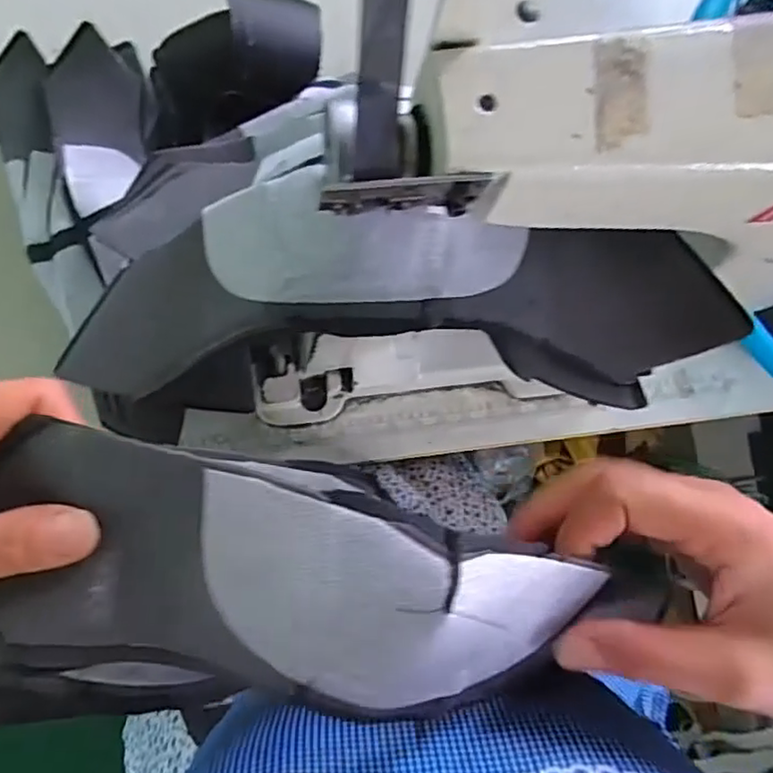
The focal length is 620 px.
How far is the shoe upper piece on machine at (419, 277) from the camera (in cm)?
28.8
